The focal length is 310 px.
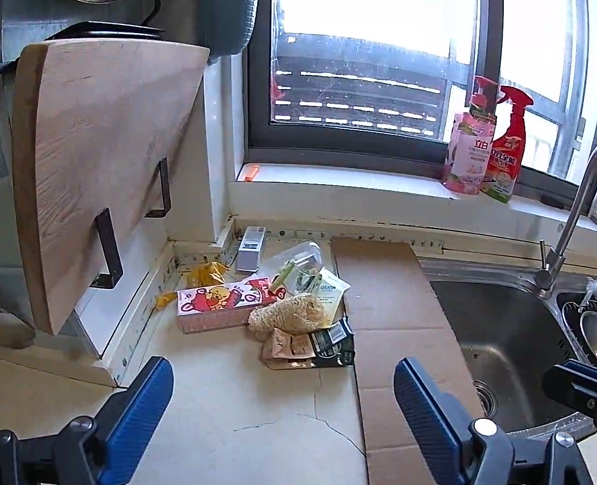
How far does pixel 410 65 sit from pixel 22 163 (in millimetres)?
726

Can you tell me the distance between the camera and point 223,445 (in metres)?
0.270

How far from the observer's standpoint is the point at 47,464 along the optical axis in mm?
45

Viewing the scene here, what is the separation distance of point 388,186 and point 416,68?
0.307 m

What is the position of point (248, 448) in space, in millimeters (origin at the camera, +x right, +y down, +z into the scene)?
(-49, 210, 270)

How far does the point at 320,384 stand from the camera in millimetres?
345

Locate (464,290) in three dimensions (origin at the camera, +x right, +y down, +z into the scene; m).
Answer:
(0.340, 0.090, 0.573)

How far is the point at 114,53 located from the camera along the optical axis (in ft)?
0.513

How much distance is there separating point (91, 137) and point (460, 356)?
18.82 inches

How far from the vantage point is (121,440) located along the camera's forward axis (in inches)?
2.44

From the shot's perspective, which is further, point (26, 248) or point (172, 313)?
point (172, 313)

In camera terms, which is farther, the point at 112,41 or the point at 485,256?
the point at 485,256

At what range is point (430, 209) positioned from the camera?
602 mm

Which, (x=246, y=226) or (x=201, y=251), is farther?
(x=246, y=226)

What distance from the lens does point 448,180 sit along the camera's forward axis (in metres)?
0.626

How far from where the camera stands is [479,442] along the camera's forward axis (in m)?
0.060

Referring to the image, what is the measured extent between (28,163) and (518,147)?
0.776 meters
